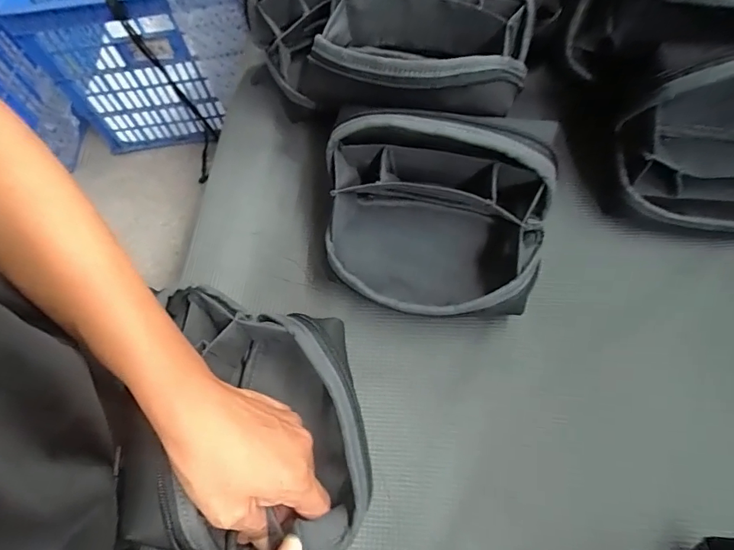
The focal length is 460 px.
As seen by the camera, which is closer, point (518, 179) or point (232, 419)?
point (232, 419)

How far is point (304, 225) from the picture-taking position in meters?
0.424

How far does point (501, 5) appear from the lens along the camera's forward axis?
0.359 meters

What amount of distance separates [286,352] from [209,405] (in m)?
0.110

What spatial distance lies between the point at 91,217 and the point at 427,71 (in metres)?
0.227

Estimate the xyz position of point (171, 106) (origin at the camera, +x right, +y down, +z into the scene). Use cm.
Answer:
(-66.3, -57.5, 154.8)

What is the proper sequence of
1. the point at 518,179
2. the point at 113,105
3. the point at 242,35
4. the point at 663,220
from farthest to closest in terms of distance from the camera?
1. the point at 113,105
2. the point at 242,35
3. the point at 663,220
4. the point at 518,179

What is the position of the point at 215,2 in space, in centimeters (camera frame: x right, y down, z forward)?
(-40.5, -72.9, 121.4)

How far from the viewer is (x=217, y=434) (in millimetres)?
240

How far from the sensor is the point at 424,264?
1.205 feet

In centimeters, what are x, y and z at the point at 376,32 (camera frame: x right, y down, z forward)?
(0.8, -20.6, 38.6)

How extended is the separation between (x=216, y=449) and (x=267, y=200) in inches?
10.37

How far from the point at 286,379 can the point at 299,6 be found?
13.33 inches

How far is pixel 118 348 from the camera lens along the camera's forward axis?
23.9 centimetres

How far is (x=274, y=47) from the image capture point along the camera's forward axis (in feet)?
1.433

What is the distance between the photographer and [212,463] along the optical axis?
23.5 centimetres

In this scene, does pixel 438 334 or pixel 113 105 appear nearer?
pixel 438 334

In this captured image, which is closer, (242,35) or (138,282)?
(138,282)

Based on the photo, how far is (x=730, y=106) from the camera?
354mm

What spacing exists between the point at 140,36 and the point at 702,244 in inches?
57.79

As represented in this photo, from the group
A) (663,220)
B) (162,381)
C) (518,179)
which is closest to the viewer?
(162,381)

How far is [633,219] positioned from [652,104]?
10.4 cm

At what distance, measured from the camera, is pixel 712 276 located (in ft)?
1.233
